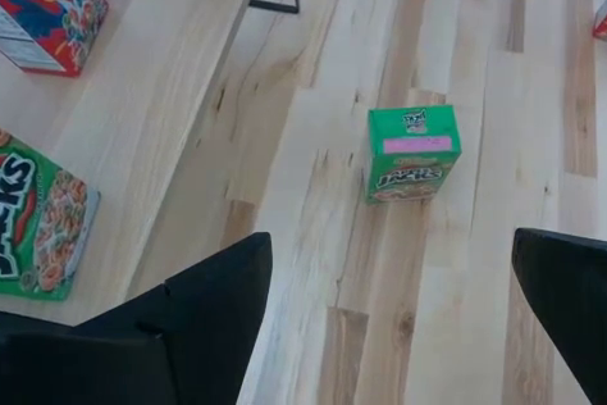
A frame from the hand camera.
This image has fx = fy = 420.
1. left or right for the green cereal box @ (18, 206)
Left, that's it.
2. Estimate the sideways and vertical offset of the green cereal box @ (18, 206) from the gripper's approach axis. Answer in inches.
Move 7.1 inches left and 1.1 inches down.
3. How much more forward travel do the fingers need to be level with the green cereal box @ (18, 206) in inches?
Approx. 3.7 inches.
